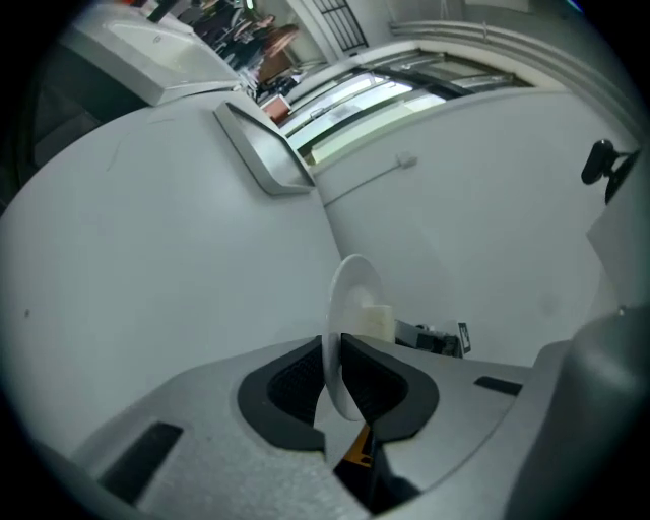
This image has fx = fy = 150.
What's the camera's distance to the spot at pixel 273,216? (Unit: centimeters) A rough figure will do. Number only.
29
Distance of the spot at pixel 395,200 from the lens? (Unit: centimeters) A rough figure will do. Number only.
69
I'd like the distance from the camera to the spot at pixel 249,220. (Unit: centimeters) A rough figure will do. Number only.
23
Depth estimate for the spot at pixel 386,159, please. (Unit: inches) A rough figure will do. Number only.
30
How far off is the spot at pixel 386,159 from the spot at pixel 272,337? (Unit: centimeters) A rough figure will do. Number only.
98
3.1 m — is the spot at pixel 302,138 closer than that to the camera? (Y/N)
Y
